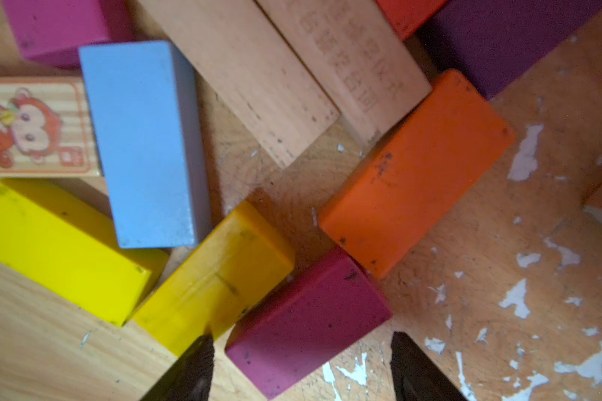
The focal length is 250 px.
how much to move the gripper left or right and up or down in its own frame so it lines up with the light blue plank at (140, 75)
Left: 4.9 cm, up: 8.7 cm.
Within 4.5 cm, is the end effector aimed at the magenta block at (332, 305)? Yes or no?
Yes.
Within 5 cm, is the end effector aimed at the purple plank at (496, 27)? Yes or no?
No.
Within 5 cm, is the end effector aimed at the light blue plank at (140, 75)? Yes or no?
No.
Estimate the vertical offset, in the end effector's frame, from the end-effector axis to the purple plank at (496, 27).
Up: 9.8 cm.
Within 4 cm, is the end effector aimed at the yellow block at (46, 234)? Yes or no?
No.
